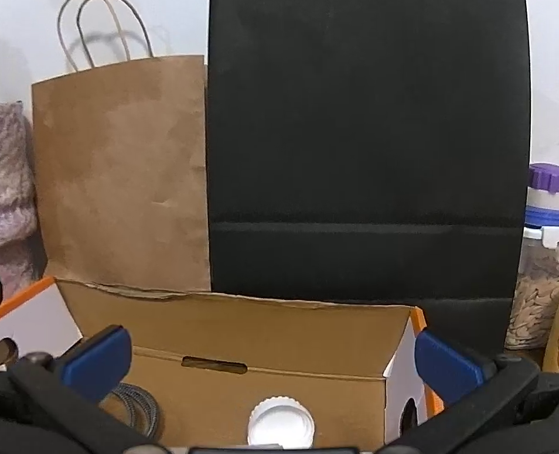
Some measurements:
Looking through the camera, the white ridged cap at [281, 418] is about 9.7 inches away.
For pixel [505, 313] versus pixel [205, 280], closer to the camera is pixel [505, 313].
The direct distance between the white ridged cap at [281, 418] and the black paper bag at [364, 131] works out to 8.3 inches.
